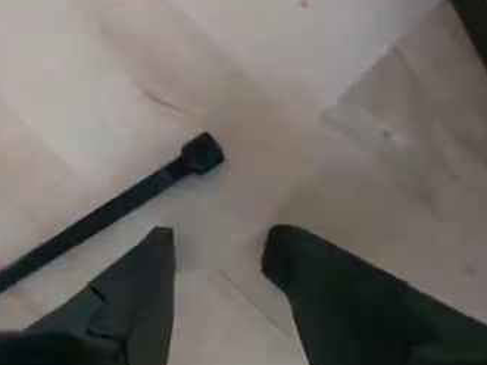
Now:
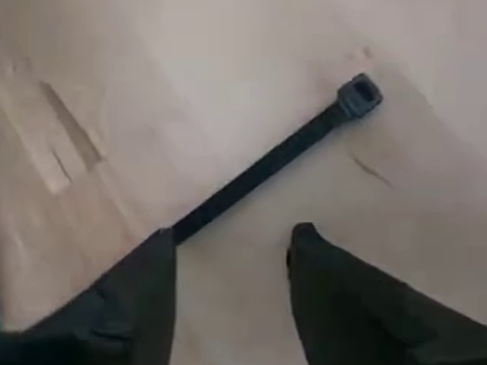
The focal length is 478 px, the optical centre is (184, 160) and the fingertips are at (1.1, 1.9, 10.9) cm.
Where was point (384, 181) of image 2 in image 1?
[177, 109]
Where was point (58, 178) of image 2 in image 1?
out of view
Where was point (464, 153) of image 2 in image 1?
[237, 69]
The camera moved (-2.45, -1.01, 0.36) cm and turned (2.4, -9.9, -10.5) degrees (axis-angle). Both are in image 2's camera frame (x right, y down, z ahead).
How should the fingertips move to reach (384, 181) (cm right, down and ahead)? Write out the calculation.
Match in image 1: (177, 109)
Lens distortion: small
With the camera's turn undone = (177, 109) rotated by (-2.4, 9.9, 10.5) degrees = (267, 136)
Shift in x = 267 − 384 = -117 px
Pixels from centre = 267 − 184 = 83 px
Depth = (focal length × move right − pixels from centre × move ahead) ÷ shift = (478 × (-2.45) − 83 × 0.36) ÷ (-117) = (-1171.1 − 29.88) ÷ (-117) = -1200.98 ÷ (-117) = 10.3 cm
Right of the camera = (x − centre x) × depth ÷ focal length = (384 − 184) × 10.3 ÷ 478 = 4.3 cm
Down from the camera = (y − centre y) × depth ÷ focal length = (181 − 160) × 10.3 ÷ 478 = 0.5 cm
From the fingertips = (right, down, depth) − fingertips = (4.3, 0.5, 10.3) − (1.1, 1.9, 10.9) = (3.2, -1.4, -0.6) cm
Would closing now pinch that exact spot? maybe
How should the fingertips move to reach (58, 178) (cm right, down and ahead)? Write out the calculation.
Match in image 1: out of view, so can't triangulate
Depth ≈ 12.4 cm
Right of the camera = (x − centre x) × depth ÷ focal length = (58 − 184) × 12.4 ÷ 478 = -3.3 cm
Down from the camera = (y − centre y) × depth ÷ focal length = (178 − 160) × 12.4 ÷ 478 = 0.5 cm
From the fingertips = (right, down, depth) − fingertips = (-3.3, 0.5, 12.4) − (1.1, 1.9, 10.9) = (-4.4, -1.4, 1.5) cm
Would closing now pinch that exact spot? no
